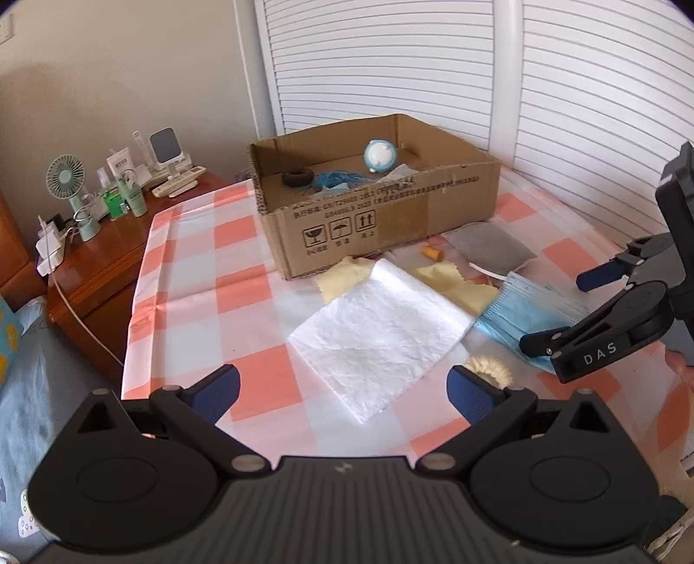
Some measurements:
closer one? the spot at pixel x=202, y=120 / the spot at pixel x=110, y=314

the spot at pixel x=110, y=314

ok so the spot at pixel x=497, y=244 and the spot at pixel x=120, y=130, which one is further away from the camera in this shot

the spot at pixel x=120, y=130

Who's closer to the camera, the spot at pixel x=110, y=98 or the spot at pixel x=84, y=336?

the spot at pixel x=84, y=336

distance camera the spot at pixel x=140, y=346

267 millimeters

